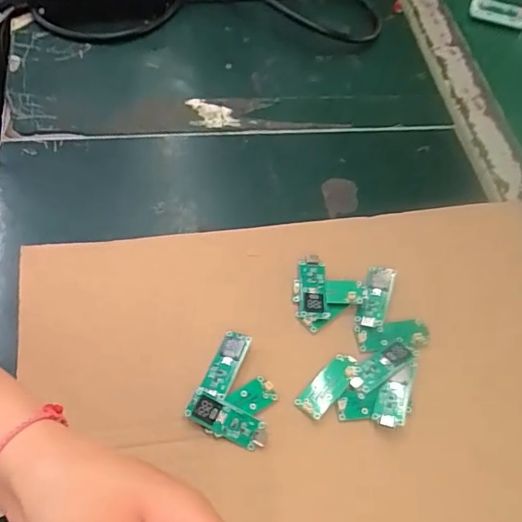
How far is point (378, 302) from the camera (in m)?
0.341
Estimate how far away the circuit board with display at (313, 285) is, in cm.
34.6
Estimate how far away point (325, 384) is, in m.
0.314
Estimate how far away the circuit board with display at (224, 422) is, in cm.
29.9
